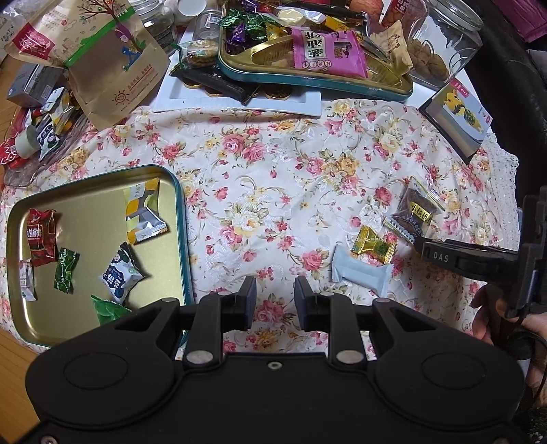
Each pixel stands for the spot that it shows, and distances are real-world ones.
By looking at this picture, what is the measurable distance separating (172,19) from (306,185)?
34.7 centimetres

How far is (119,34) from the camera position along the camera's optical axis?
0.220 metres

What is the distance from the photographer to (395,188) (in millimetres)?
306

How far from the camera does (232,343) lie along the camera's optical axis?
251mm

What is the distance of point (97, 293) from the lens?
0.812ft

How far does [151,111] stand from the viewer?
11.54 inches

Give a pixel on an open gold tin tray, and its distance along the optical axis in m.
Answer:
[92,191], 0.270 m

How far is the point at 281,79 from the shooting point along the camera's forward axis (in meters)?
0.285

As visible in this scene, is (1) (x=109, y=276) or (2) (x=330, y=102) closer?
(1) (x=109, y=276)

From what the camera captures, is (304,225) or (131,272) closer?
(131,272)

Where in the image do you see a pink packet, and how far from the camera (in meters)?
(325, 51), 0.277 meters

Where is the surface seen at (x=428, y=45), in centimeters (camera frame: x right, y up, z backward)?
(25.4, 29.6, -29.1)

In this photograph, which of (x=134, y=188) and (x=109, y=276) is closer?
(x=109, y=276)

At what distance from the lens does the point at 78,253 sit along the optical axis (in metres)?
0.255

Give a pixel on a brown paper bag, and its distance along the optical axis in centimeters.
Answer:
[103,58], 22.0 centimeters

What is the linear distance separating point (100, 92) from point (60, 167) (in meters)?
0.118

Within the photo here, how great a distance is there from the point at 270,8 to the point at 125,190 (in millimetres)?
334

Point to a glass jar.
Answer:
(441, 41)

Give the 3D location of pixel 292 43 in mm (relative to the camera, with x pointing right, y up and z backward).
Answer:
(22, 242, -282)

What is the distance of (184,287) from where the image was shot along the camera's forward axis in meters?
0.236

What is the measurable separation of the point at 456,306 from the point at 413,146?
23.6 centimetres

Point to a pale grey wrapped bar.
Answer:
[361,273]
